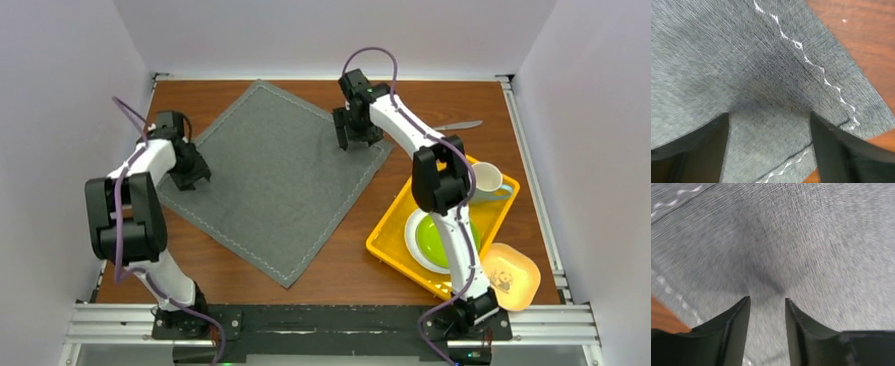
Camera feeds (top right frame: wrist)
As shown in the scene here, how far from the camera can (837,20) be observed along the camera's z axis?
0.129 m

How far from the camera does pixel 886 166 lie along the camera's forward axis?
5.1 centimetres

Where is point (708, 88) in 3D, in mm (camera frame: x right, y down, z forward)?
(-49, -3, 148)

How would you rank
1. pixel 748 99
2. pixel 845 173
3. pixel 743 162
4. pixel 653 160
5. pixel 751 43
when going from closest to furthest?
pixel 653 160 < pixel 845 173 < pixel 751 43 < pixel 748 99 < pixel 743 162

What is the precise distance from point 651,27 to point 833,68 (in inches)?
5.05

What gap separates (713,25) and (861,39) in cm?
10.1

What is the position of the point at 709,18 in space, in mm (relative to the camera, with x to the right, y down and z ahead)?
(-41, -47, 126)

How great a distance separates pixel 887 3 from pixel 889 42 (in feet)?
0.088

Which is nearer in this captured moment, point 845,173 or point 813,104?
point 845,173

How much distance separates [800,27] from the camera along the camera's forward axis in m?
0.131

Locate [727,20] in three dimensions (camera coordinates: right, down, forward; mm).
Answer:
(-29, -46, 127)

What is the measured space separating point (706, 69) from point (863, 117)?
0.134 m

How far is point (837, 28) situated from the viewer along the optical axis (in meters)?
0.132

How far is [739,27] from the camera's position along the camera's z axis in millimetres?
129

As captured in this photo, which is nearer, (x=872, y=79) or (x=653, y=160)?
(x=653, y=160)

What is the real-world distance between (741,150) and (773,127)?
0.130ft

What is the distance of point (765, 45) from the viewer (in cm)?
13.5

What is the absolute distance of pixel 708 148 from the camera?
0.320ft

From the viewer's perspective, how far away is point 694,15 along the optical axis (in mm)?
124

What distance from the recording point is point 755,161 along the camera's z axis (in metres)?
0.186

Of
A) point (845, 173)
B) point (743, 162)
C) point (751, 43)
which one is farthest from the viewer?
point (743, 162)
